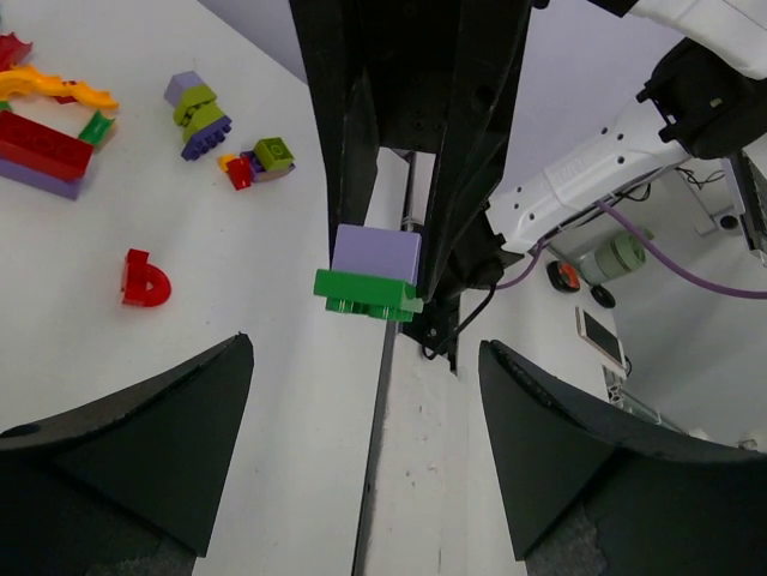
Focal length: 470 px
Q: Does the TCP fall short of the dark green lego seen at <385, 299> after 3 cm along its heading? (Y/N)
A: N
